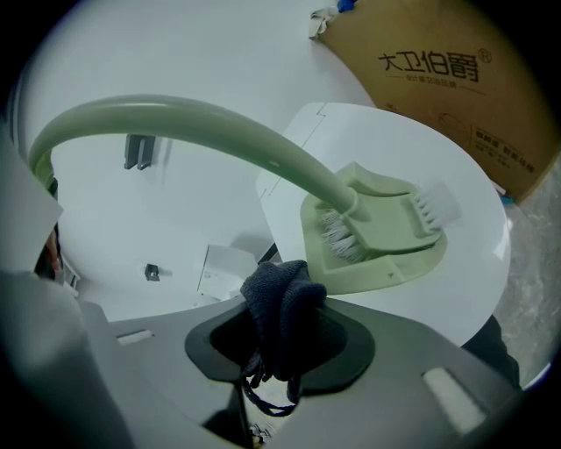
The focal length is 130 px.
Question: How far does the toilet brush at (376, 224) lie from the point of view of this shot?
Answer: 84 millimeters

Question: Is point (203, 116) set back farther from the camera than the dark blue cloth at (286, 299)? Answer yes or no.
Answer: no

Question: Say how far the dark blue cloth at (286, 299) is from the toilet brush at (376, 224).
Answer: 82 millimeters

